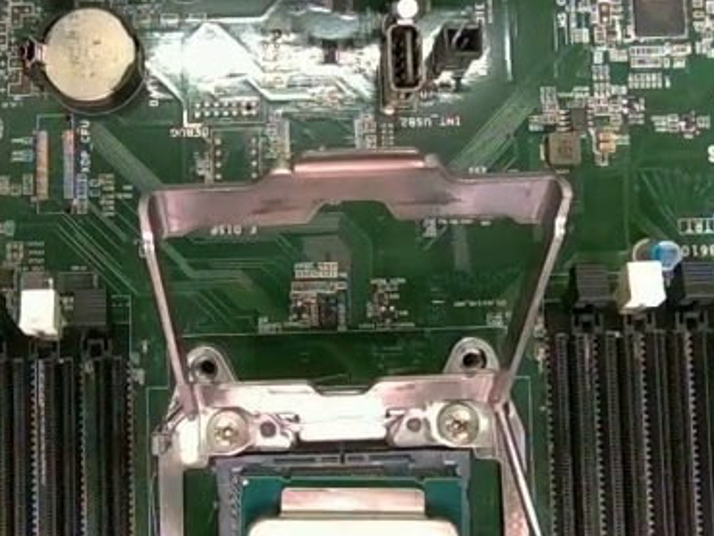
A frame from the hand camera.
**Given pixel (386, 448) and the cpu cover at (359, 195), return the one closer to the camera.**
The cpu cover at (359, 195)

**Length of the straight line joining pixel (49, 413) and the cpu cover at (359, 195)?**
8.6 cm

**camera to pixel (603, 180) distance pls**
16.8 cm

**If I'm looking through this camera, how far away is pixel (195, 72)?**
16.2 cm

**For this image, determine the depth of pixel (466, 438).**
15.5 cm

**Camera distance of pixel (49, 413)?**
15.1 cm

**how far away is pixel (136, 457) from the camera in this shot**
15.4 cm

